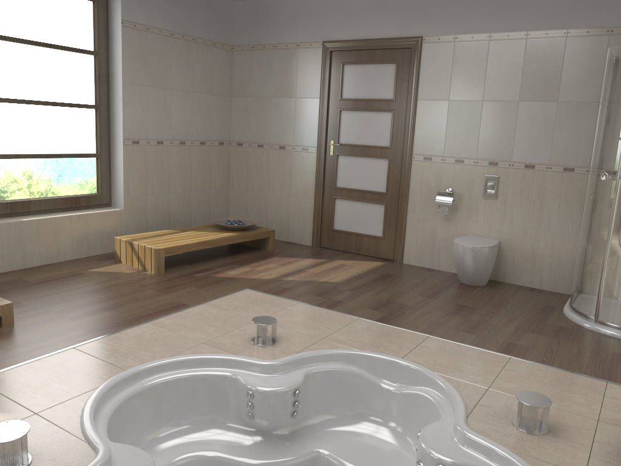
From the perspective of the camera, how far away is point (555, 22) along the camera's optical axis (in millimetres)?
4309

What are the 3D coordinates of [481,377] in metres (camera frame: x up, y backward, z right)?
(-0.77, -2.87, 0.91)

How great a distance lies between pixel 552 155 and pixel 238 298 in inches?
111

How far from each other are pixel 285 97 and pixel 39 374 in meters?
3.98

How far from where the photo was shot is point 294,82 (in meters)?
5.72

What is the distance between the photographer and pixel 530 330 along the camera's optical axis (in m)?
3.60

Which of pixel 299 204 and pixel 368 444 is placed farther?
pixel 299 204

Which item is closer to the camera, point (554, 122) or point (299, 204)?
point (554, 122)

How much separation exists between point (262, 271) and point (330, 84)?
6.92ft

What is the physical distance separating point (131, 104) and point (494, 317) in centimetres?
372

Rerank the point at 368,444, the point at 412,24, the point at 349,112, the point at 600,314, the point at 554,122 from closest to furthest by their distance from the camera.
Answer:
the point at 368,444 → the point at 600,314 → the point at 554,122 → the point at 412,24 → the point at 349,112

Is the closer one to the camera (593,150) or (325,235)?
(593,150)

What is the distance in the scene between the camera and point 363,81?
5.32m

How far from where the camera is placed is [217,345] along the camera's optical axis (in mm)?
3091

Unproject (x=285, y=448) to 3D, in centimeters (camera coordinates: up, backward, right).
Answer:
(-112, -280, -13)

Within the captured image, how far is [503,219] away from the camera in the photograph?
4.73 m

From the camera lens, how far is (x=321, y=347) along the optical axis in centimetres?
314

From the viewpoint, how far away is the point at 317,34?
5.50 m

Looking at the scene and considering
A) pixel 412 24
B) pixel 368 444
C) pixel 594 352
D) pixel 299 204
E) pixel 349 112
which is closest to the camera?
pixel 368 444

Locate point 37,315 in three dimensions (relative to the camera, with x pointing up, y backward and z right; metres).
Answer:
(-0.52, -3.41, -1.73)

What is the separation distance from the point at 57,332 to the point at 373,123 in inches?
136

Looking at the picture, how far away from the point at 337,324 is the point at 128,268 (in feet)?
6.73

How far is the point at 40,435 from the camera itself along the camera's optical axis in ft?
6.99
